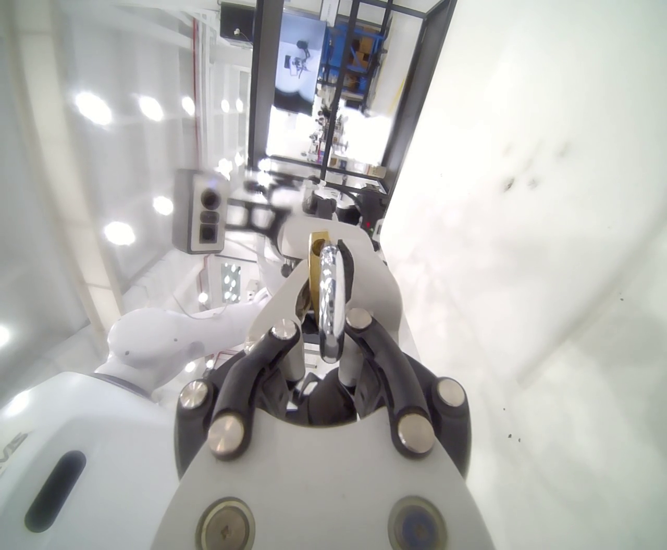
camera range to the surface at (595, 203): 13.3 cm
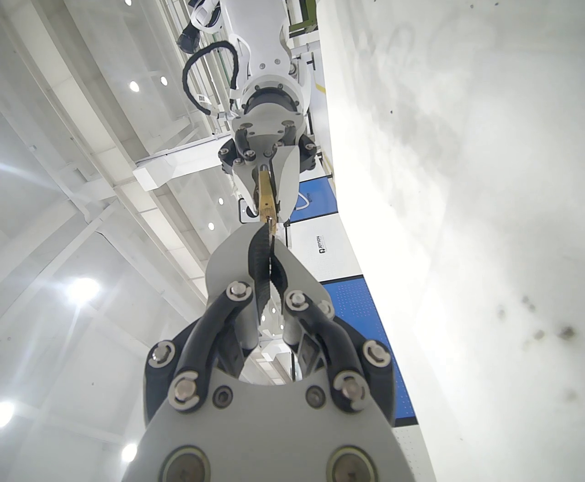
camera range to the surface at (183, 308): 439.5 cm
